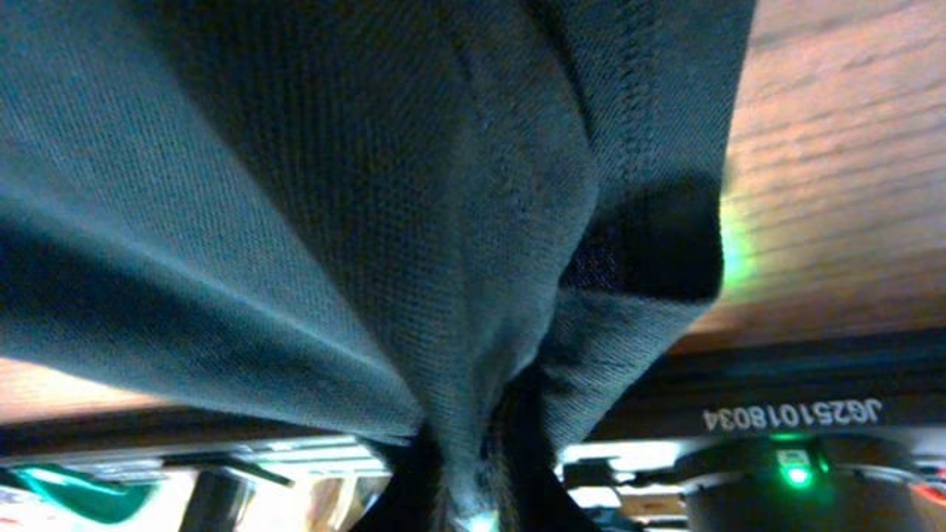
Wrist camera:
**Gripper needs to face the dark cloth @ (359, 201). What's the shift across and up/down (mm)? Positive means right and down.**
[-15, -51]

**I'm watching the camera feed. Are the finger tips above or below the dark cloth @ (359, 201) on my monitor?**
below

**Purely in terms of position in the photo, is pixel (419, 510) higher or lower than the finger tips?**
lower

